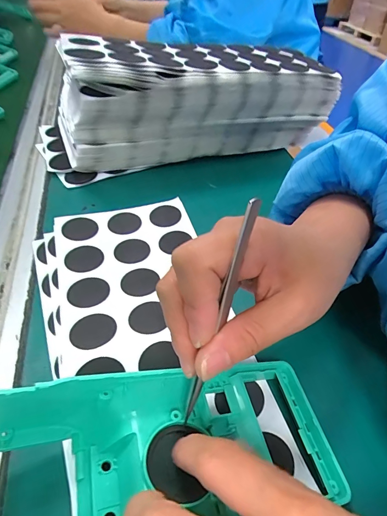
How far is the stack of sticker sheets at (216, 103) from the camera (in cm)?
40.2
